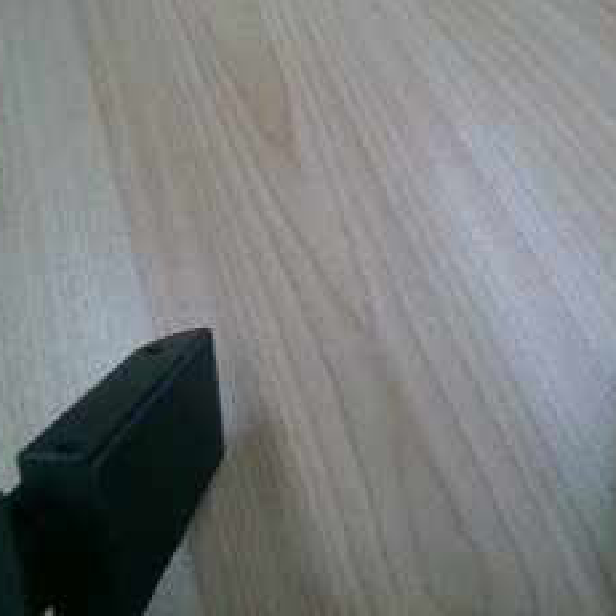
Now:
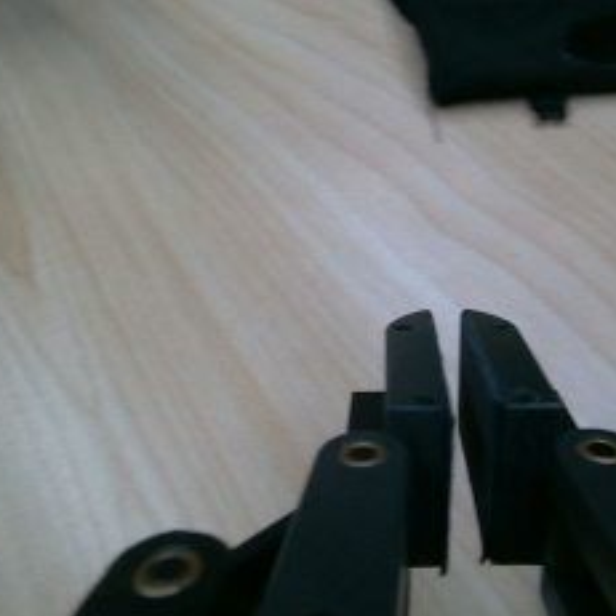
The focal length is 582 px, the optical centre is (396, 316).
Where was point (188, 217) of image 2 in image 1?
[487, 112]
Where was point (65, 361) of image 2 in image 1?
[331, 255]
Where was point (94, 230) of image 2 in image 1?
[370, 108]
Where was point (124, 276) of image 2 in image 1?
[406, 166]
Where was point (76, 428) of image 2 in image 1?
[342, 341]
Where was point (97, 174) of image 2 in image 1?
[374, 46]
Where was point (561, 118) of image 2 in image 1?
out of view
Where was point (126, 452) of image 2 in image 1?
[407, 387]
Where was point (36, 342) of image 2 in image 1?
[295, 225]
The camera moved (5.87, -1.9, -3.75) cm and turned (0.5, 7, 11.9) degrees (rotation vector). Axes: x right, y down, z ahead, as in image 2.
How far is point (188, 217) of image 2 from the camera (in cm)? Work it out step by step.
Same point in image 1: (487, 112)
Lens distortion: small
With the camera's turn undone = (487, 112) rotated by (-0.5, -7, -11.9) degrees = (373, 112)
Shift in x = 373 - 188 = 185 px
Pixels from centre = 373 - 396 = -23 px
Depth = (focal length × move right - pixels from centre × move ahead) / shift = (582 × 5.87 - (-23) × (-3.75)) / 185 = (3416.34 - 86.25) / 185 = 3330.09 / 185 = 18.0 cm
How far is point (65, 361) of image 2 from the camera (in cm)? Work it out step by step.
Same point in image 1: (331, 255)
Lens distortion: small
With the camera's turn undone = (331, 255) rotated by (-0.5, -7, -11.9) degrees = (247, 281)
Shift in x = 247 - 65 = 182 px
Pixels from centre = 247 - 396 = -149 px
Depth = (focal length × move right - pixels from centre × move ahead) / shift = (582 × 5.87 - (-149) × (-3.75)) / 182 = (3416.34 - 558.75) / 182 = 2857.59 / 182 = 15.7 cm
